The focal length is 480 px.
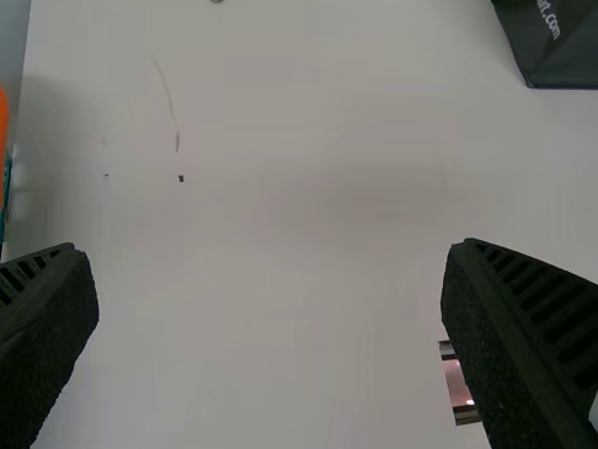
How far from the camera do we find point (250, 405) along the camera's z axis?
331 millimetres

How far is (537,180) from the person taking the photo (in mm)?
444

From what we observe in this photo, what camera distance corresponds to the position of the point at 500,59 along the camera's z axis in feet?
1.642

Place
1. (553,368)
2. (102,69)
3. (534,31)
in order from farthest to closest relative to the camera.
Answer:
(534,31) > (102,69) > (553,368)

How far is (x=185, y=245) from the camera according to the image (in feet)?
1.211

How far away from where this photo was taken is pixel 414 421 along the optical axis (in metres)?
0.343

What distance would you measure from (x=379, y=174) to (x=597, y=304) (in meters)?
0.341

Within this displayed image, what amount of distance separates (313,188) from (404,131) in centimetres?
11.0

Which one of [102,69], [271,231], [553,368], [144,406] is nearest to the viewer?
[553,368]

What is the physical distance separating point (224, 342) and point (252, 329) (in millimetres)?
22

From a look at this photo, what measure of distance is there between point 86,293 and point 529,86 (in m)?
0.498

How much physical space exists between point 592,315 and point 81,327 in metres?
0.104

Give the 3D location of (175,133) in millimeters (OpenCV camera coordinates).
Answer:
(-105, -77, 407)

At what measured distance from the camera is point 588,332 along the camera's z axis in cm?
8.0

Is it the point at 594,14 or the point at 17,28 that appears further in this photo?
the point at 17,28

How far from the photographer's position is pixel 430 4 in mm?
519

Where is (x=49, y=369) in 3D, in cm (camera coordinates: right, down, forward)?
(-4.9, 2.8, 9.4)

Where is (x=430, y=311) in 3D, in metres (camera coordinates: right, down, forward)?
(0.103, 0.068, 0.377)

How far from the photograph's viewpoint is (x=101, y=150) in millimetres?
391

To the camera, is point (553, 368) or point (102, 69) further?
point (102, 69)

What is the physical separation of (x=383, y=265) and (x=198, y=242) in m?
0.147

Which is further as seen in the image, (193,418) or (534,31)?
(534,31)

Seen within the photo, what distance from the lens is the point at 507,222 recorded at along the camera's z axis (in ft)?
1.381
